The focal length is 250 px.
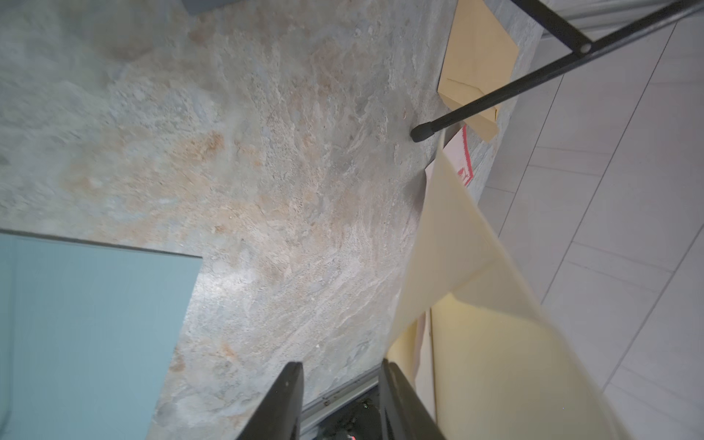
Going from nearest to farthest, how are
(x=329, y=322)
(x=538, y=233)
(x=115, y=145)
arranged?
(x=115, y=145) → (x=329, y=322) → (x=538, y=233)

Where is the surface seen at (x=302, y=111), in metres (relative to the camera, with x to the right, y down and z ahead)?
(-0.034, -0.096, 0.211)

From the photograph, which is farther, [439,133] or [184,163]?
[439,133]

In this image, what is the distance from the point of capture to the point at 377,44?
0.779 ft

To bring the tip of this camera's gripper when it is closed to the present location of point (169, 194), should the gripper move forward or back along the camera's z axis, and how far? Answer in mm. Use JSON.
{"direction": "forward", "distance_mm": 74}

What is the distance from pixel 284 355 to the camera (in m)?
0.297

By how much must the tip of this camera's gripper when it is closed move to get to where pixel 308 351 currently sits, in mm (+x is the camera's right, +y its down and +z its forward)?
(-44, 98, 230)

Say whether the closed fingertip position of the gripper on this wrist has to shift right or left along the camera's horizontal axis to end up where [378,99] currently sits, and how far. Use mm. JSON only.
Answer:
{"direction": "right", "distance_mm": 39}

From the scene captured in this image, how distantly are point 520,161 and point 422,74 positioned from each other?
1.332 feet

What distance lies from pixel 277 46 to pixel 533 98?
0.605 m

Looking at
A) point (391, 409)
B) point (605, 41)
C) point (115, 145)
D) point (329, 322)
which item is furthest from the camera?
point (329, 322)

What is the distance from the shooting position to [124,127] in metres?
0.144

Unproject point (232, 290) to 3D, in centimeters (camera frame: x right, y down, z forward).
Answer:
(-10.0, 5.1, 22.4)

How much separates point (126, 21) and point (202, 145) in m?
0.066

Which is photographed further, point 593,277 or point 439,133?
point 593,277

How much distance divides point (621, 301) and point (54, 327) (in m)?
0.747

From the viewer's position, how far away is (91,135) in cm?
13.6

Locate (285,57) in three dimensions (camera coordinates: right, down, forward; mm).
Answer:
(-43, -125, 187)

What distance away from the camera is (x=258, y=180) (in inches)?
8.13

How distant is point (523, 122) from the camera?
0.550 meters

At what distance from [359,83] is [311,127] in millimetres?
66

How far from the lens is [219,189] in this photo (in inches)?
7.42

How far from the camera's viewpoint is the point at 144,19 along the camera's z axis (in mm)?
135

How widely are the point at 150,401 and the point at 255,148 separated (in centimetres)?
21.8

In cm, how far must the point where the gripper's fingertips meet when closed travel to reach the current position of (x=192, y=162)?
16.1

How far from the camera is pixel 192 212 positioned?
0.597 ft

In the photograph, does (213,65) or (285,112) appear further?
(285,112)
